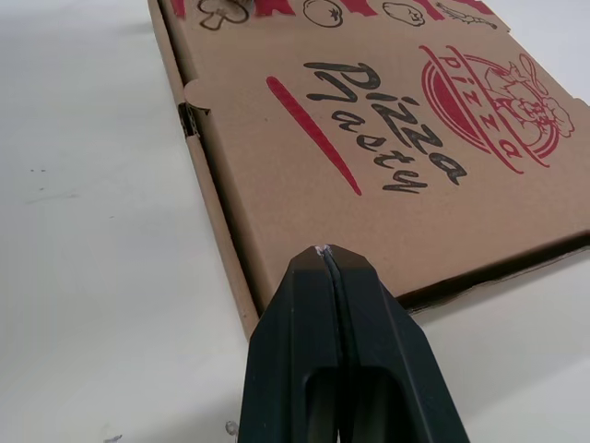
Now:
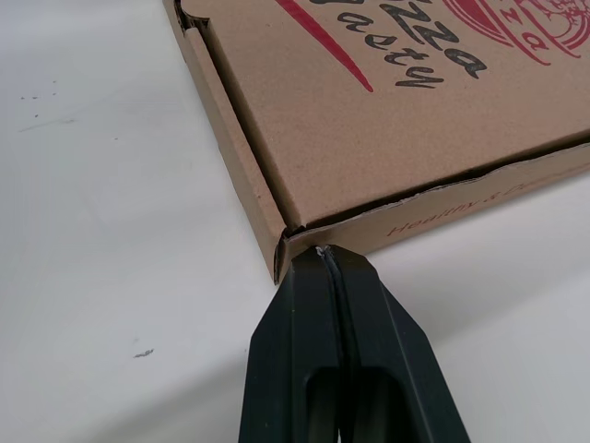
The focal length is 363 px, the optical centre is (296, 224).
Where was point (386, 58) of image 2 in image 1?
[375, 160]
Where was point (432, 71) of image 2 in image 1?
[417, 175]
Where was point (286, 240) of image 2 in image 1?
hidden
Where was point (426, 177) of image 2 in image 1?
[407, 289]
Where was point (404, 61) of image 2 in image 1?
[391, 164]
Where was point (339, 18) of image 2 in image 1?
[333, 117]
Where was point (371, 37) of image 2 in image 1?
[362, 137]
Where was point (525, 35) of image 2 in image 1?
[501, 142]
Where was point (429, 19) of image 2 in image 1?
[416, 122]
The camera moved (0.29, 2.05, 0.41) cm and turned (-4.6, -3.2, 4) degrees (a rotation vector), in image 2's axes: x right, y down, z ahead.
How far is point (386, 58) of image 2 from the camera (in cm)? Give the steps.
In image 1: (375, 160)
Lens distortion: small
With the camera's turn undone = (375, 160) rotated by (4.6, 3.2, -4) degrees = (392, 122)
Disparity in y = 122 - 58 = 64 px
Pixels from centre = 122 - 224 = -102 px
Depth = (focal length * move down - pixels from centre * move ahead) / disparity = (363 * 2.05 - (-102) * 0.41) / 64 = (744.15 - (-41.82)) / 64 = 785.97 / 64 = 12.3 cm
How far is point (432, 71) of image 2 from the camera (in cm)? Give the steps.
In image 1: (417, 175)
Lens distortion: small
With the camera's turn undone = (417, 175) rotated by (4.6, 3.2, -4) degrees = (437, 134)
Disparity in y = 134 - 71 = 63 px
Pixels from centre = 134 - 224 = -90 px
Depth = (focal length * move down - pixels from centre * move ahead) / disparity = (363 * 2.05 - (-90) * 0.41) / 63 = (744.15 - (-36.9)) / 63 = 781.05 / 63 = 12.4 cm
